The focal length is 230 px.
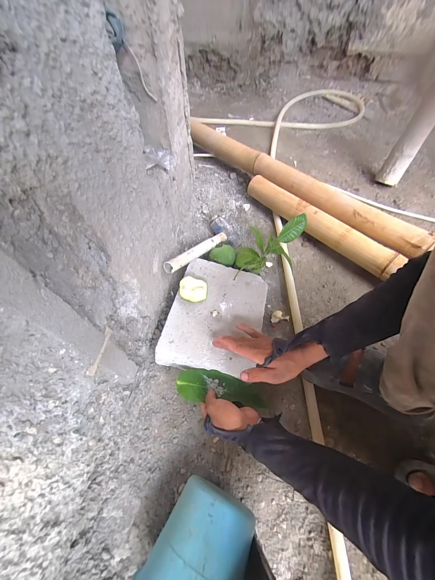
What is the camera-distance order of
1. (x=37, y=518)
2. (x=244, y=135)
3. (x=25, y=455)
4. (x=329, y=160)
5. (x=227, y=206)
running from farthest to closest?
(x=244, y=135), (x=329, y=160), (x=227, y=206), (x=37, y=518), (x=25, y=455)

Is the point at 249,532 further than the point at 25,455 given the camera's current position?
Yes

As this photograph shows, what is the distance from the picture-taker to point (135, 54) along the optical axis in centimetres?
39.3

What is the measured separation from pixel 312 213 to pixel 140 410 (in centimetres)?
65.8

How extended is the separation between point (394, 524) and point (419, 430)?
0.35 meters

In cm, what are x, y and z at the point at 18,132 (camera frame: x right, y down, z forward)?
(-15.3, -12.2, 18.1)

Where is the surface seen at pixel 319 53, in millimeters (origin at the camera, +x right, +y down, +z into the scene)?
(525, -1222, 1212)

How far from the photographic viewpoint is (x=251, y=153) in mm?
824

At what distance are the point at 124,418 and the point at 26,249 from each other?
35.1 centimetres

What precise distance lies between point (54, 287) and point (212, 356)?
0.30 metres

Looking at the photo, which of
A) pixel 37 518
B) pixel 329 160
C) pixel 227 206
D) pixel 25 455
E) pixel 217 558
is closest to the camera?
pixel 25 455

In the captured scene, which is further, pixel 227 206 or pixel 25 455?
pixel 227 206

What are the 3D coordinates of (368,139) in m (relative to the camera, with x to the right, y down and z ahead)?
(0.699, -0.701, 1.089)

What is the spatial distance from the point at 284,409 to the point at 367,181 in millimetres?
888

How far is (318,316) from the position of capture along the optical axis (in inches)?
23.14

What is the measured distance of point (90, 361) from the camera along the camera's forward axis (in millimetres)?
301

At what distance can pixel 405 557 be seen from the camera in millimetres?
200

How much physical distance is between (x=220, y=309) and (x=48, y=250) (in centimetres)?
34.4

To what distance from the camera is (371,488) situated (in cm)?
24.4

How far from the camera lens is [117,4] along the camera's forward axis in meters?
0.35

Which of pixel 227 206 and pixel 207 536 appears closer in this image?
pixel 207 536

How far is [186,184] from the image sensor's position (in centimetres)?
66.0

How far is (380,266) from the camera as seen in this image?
0.59 m
